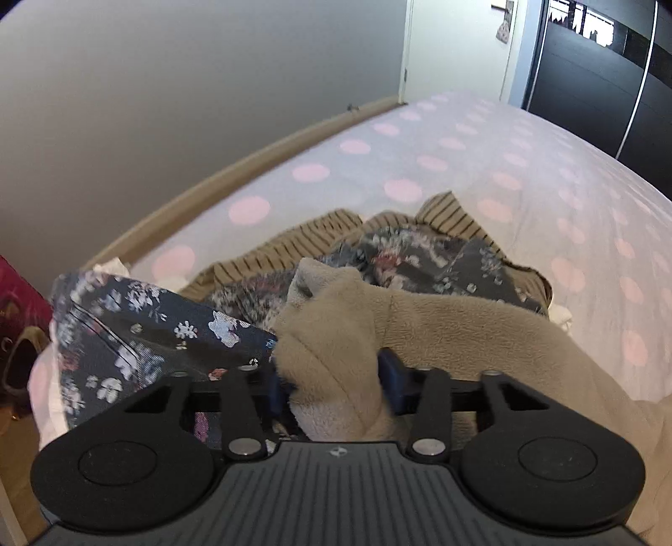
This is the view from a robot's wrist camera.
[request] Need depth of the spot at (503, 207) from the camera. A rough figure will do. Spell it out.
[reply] fifty-three centimetres
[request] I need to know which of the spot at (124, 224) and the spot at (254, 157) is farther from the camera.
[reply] the spot at (254, 157)
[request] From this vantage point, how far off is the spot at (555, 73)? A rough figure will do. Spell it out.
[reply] one hundred forty centimetres
